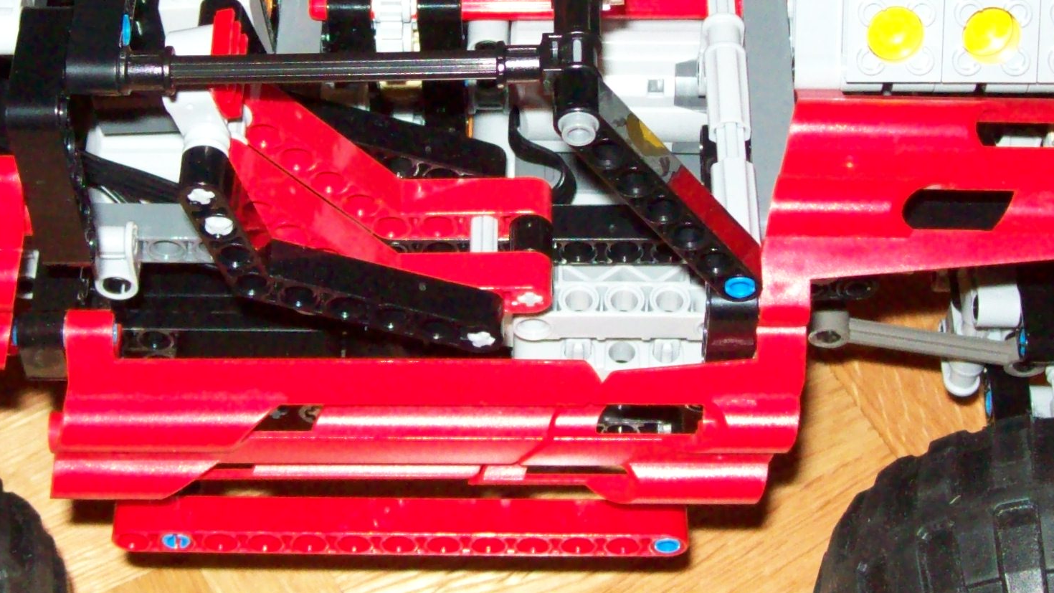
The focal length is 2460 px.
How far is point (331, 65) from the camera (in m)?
0.366
